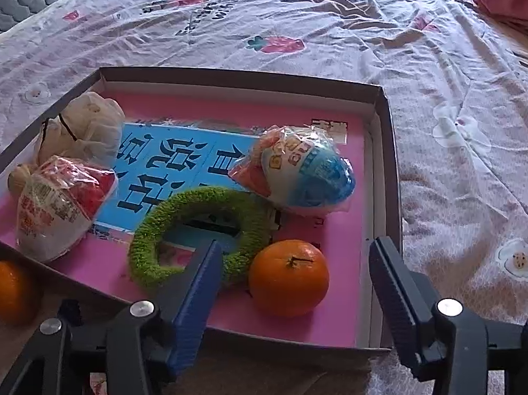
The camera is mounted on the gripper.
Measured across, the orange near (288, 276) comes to 3.7 centimeters.
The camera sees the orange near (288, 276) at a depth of 13.7 centimeters.
